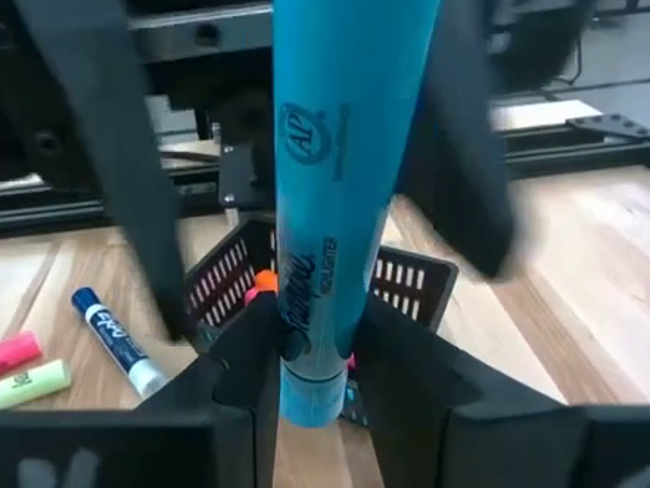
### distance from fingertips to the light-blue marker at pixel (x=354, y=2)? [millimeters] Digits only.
75

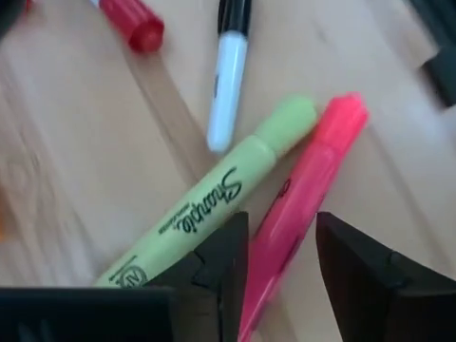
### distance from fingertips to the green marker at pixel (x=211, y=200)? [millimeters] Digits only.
28

